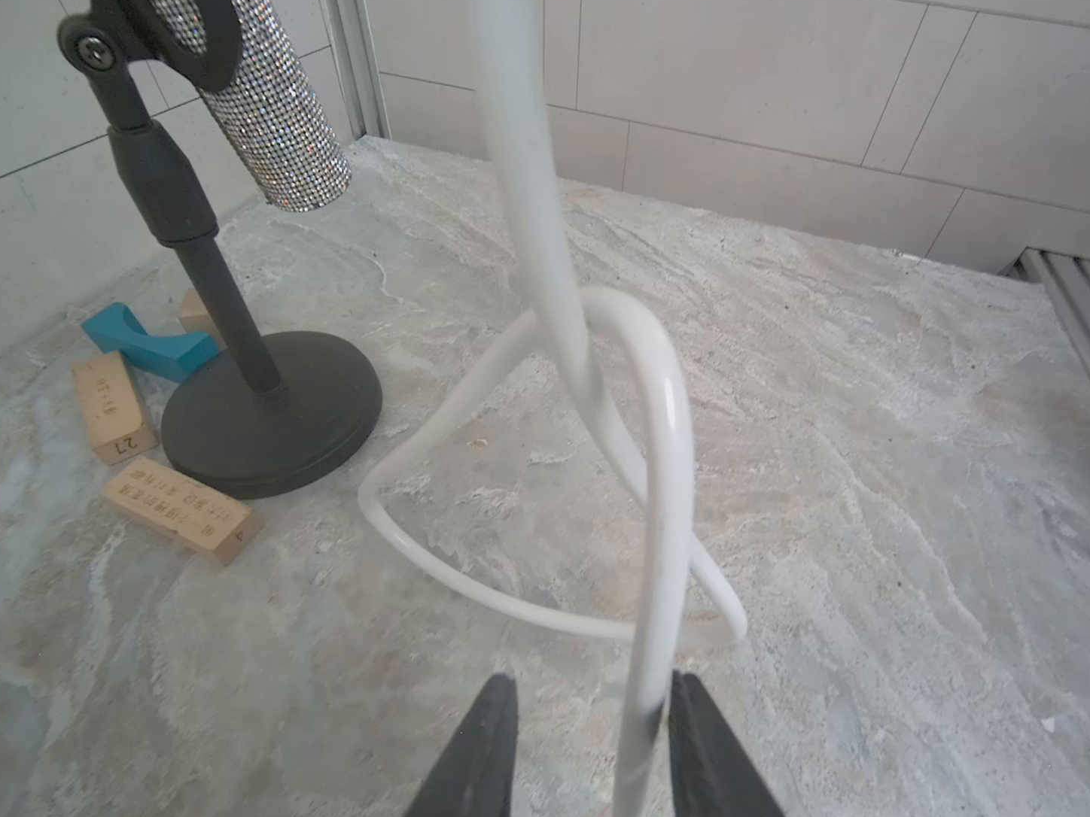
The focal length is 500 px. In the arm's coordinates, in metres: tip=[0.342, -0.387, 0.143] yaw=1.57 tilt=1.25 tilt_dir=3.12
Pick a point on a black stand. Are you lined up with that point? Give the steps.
Black stand: pixel (268, 414)
Where the gripper would land if lowered vertically: (581, 811)
Gap right in the picture ≈ -0.177 m
Gap up in the picture ≈ 0.163 m
Picture right, in the arm's axes = (cos(yaw), sin(yaw)) = (cos(1.57), sin(1.57)) = (0.001, 1.000)
Picture up, in the arm's axes = (-sin(yaw), cos(yaw)) = (-1.000, 0.001)
Move = gap right × picture right + gap up × picture up = -0.177 × (0.001, 1.000) + 0.163 × (-1.000, 0.001) = (-0.163, -0.177) m
New position = tip + move = (0.342, -0.387) + (-0.163, -0.177) = (0.179, -0.564) m
Length of the move = √((-0.163)² + (-0.177)²) = 0.241 m
Lined up (within 0.02 m)? 0.241 ≥ 0.02, so no
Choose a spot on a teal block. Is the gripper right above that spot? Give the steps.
Teal block: pixel (147, 347)
Where the gripper would land if lowered vertically: (581, 811)
Gap right in the picture ≈ -0.260 m
Gap up in the picture ≈ 0.202 m
Picture right, in the arm's axes = (cos(yaw), sin(yaw)) = (cos(1.57), sin(1.57)) = (0.001, 1.000)
Picture up, in the arm's axes = (-sin(yaw), cos(yaw)) = (-1.000, 0.001)
Move = gap right × picture right + gap up × picture up = -0.260 × (0.001, 1.000) + 0.202 × (-1.000, 0.001) = (-0.202, -0.260) m
New position = tip + move = (0.342, -0.387) + (-0.202, -0.260) = (0.140, -0.647) m
Length of the move = √((-0.202)² + (-0.260)²) = 0.329 m
Lined up (within 0.02 m)? 0.329 ≥ 0.02, so no
